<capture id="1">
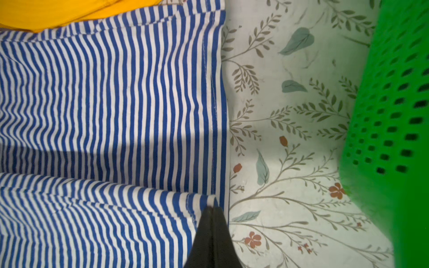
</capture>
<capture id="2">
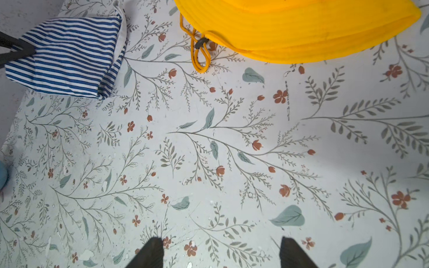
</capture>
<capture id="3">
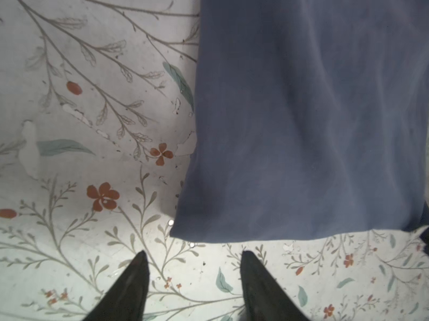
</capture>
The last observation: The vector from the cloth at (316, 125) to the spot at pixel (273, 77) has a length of 4.4 cm.
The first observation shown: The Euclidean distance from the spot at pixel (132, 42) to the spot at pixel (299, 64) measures 16.9 cm.
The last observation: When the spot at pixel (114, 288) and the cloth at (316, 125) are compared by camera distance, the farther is the cloth at (316, 125).
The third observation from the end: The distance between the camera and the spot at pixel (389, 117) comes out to 8.4 cm.
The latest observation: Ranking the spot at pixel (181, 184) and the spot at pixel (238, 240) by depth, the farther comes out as the spot at pixel (238, 240).
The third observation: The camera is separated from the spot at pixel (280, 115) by 12.9 cm.
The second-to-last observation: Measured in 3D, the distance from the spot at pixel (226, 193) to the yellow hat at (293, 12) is 21.5 cm.
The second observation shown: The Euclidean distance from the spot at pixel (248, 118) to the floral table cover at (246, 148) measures 3.5 cm.
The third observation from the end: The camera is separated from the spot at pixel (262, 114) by 14.6 cm.
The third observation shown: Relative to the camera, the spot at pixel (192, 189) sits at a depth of 13.2 cm.
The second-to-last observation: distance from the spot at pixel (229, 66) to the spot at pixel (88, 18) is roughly 32.9 cm
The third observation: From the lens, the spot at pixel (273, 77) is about 12.5 cm away.
